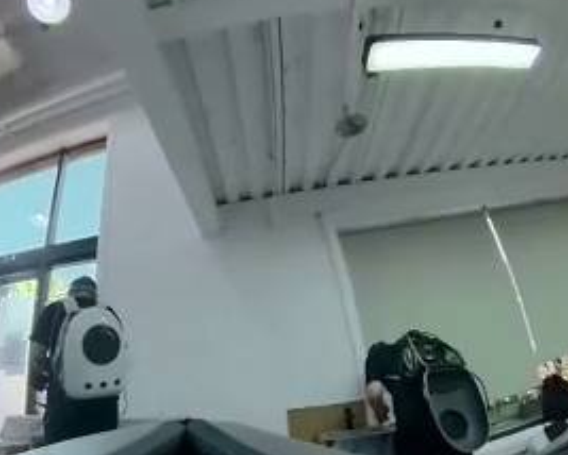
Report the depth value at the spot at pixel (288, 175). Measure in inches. 115.3 in
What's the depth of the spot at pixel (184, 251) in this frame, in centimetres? 297.3 cm
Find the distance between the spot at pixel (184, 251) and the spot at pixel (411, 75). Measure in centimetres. 237.8 cm
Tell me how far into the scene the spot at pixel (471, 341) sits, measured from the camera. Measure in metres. 2.852 m
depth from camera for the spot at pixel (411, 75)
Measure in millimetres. 2241 mm
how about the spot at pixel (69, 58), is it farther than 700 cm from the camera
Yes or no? no
